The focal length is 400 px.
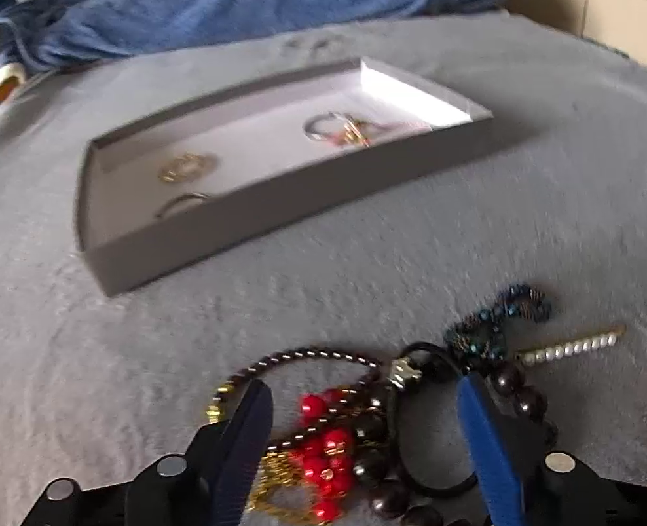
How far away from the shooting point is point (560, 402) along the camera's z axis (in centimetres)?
14.0

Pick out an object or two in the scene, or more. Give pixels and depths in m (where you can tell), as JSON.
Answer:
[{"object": "dark bead bracelet", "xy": [418, 515]}, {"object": "grey bedspread", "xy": [37, 411], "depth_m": 0.158}]

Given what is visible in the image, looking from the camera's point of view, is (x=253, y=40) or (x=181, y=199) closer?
(x=181, y=199)

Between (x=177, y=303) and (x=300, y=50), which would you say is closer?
(x=177, y=303)

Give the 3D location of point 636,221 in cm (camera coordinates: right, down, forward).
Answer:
(22.3, -3.4, 22.5)

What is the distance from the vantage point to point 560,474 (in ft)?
0.201

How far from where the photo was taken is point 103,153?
32.3 centimetres

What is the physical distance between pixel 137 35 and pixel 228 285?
2.795ft

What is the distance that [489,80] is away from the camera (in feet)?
1.458

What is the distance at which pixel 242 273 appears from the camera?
21.7cm

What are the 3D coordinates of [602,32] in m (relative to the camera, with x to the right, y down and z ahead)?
(0.998, -0.889, 1.052)

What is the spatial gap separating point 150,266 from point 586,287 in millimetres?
241

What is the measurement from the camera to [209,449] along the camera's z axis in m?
0.080

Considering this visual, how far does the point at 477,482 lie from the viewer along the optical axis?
12.4cm

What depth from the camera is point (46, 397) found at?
0.165m

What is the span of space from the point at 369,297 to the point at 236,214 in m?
0.087

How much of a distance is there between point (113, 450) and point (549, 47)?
874mm

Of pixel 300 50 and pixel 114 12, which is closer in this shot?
pixel 300 50
